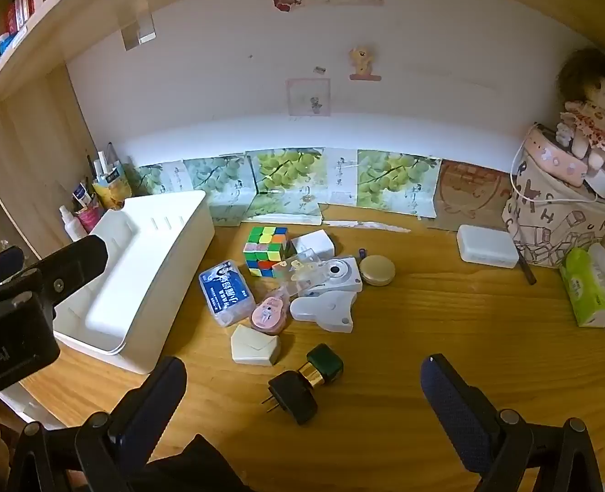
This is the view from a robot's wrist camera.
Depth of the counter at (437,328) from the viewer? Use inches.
13.0 inches
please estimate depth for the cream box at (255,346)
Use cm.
31.3 centimeters
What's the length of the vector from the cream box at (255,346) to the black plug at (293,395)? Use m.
0.077 meters
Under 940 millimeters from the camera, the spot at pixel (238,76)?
yep
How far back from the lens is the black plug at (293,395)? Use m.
0.266 meters
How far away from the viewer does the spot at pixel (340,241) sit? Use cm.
46.3 centimeters
